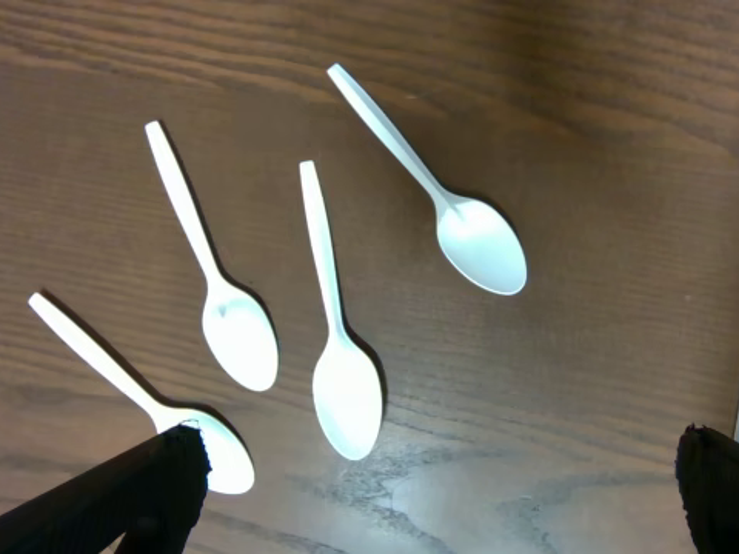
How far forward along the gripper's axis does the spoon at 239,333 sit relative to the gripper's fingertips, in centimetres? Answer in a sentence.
Only counting the approach direction, the spoon at 239,333 is forward of the fingertip plane by 17.0 cm.
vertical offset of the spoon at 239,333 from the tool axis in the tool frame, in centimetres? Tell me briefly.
The gripper should go 8.1 cm down.
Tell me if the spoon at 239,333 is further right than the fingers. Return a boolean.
false
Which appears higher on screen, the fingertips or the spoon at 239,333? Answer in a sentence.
In the image, the spoon at 239,333 appears higher than the fingertips.
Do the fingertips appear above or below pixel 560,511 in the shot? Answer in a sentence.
In the shot, the fingertips are above pixel 560,511.
